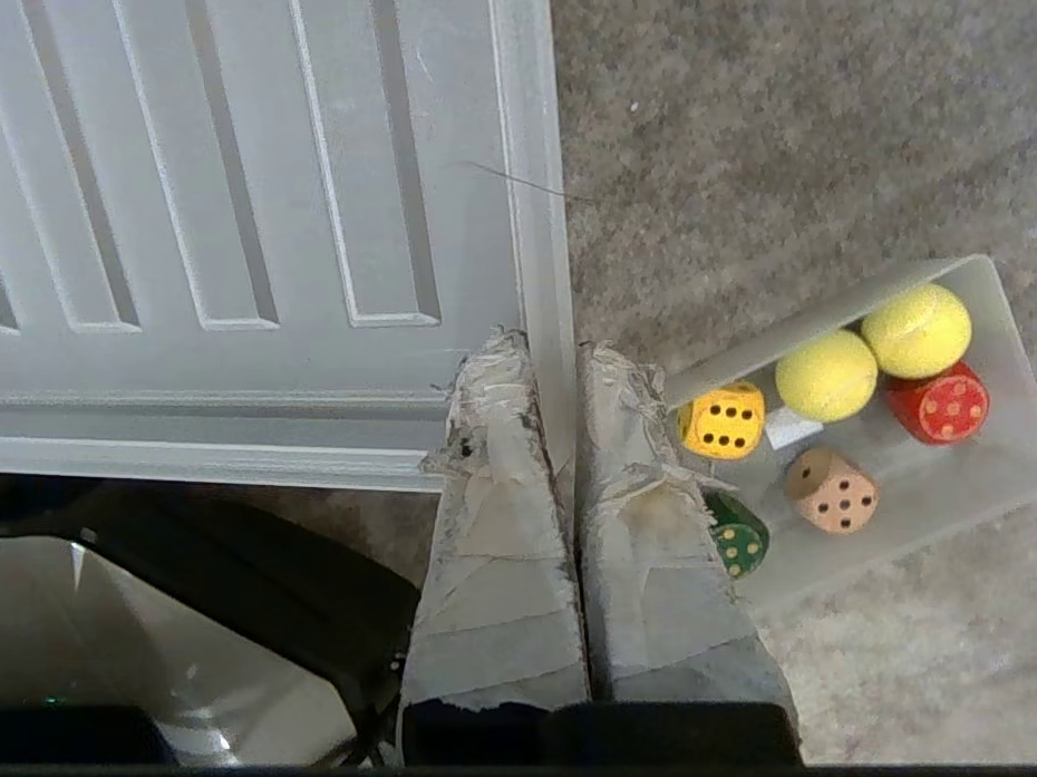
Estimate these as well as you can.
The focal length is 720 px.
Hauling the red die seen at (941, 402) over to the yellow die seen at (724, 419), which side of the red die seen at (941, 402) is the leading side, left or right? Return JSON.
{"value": "left"}
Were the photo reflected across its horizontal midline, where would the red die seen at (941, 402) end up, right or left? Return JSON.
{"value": "right"}
